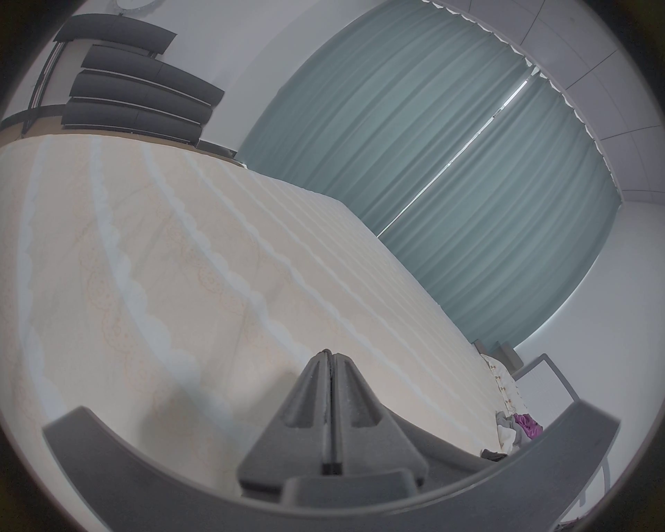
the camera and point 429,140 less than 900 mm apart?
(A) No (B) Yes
A
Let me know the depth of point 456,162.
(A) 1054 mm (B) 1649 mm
A
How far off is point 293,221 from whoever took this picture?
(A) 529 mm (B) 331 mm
B
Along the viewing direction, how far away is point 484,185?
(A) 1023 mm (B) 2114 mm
A
